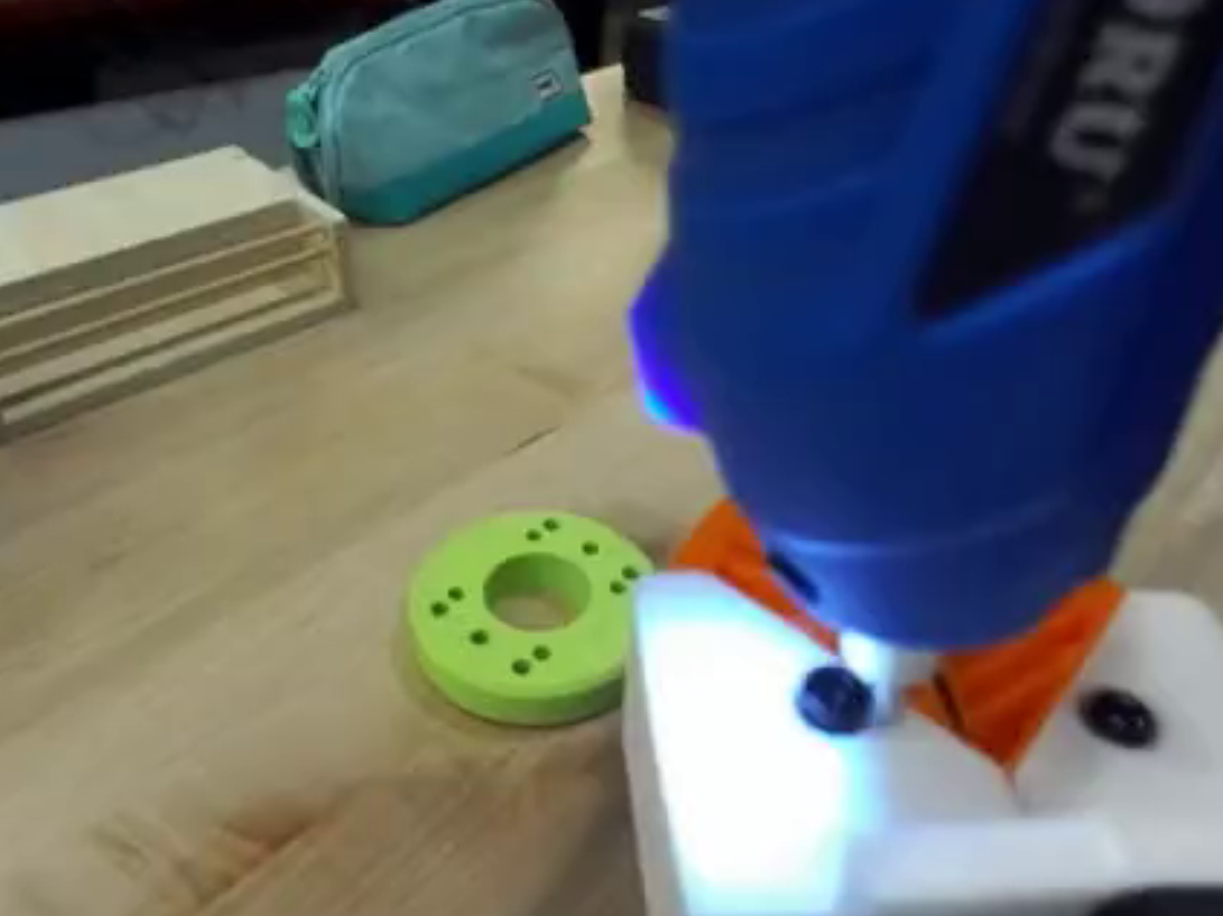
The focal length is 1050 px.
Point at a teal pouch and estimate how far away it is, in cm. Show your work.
Position in the image: (443, 93)
Opposite edges: (393, 21), (475, 186)
Apparent size = √((475 - 393)² + (186 - 21)²) = 184 px
True size ≈ 10.5 cm
Distance = focal length · true size / apparent size = 1050 · 10.5 / 184 = 59.9 cm
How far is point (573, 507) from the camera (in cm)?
43.2
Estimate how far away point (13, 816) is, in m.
0.311
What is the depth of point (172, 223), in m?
0.498
